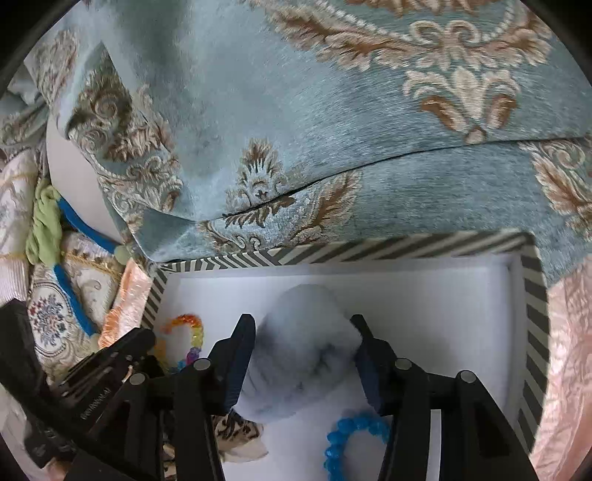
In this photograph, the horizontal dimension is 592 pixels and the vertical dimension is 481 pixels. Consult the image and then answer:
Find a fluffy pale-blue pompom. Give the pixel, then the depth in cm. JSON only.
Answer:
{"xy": [303, 344], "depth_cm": 8.9}

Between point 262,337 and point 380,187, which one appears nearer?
point 262,337

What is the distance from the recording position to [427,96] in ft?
0.29

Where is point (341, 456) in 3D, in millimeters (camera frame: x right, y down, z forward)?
(24, 106, 90)

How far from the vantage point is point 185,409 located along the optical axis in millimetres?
51

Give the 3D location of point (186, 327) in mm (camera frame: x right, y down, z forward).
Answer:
(-118, 68, 214)

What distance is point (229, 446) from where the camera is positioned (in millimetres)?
122

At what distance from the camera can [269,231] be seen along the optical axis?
17.2cm

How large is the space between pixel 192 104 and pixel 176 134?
0.04 metres

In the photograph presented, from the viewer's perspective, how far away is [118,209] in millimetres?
239

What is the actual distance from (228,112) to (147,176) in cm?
14.6

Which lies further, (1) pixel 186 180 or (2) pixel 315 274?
(1) pixel 186 180

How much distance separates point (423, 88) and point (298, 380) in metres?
0.17

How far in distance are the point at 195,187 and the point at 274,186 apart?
11.0cm

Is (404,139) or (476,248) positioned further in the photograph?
(404,139)

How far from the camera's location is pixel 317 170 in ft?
0.50

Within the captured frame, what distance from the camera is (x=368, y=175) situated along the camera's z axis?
137 mm

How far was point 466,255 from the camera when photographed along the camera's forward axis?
3.43 inches
